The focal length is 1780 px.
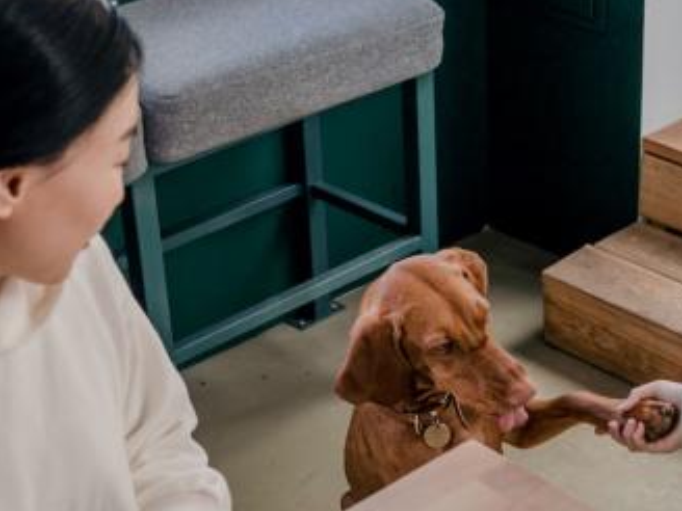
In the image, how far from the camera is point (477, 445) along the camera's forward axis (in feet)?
5.30

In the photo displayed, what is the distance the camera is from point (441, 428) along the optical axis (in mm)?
2138

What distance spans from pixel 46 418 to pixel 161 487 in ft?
0.51

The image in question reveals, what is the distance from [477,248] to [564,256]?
0.62ft

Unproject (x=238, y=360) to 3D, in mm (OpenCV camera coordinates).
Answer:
(-197, 201, 3423)

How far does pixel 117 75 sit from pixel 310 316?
2209mm

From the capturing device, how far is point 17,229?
135cm

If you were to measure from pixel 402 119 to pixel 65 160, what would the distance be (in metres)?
2.17

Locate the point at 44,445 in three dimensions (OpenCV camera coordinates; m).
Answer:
(-0.24, 0.16, 1.46)

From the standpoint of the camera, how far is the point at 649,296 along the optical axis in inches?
128

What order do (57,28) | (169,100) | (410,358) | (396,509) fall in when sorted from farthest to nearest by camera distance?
1. (169,100)
2. (410,358)
3. (396,509)
4. (57,28)

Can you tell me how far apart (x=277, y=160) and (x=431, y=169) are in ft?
1.23

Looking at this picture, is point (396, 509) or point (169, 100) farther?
point (169, 100)

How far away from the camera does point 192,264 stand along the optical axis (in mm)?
3418

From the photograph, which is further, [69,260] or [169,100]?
[169,100]

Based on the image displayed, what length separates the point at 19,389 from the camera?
1.44 meters

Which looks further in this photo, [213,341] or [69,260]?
[213,341]

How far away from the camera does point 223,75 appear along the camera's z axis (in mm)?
2764

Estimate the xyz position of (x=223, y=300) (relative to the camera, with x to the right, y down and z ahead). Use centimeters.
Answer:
(-23, 9, 351)

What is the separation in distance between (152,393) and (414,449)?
0.61 m

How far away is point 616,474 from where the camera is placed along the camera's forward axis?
2982 mm

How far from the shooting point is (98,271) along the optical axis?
155 cm

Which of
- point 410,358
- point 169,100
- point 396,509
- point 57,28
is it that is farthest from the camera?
point 169,100
